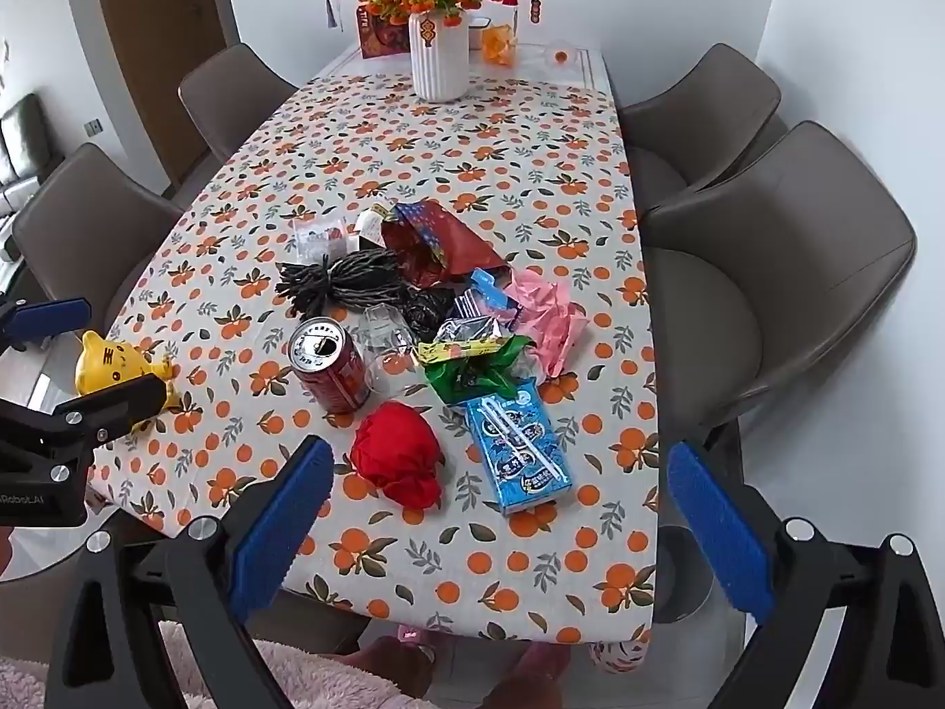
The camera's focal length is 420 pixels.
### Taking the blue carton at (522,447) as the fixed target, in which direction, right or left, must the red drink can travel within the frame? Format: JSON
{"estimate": "right"}

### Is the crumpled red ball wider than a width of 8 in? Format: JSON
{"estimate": false}

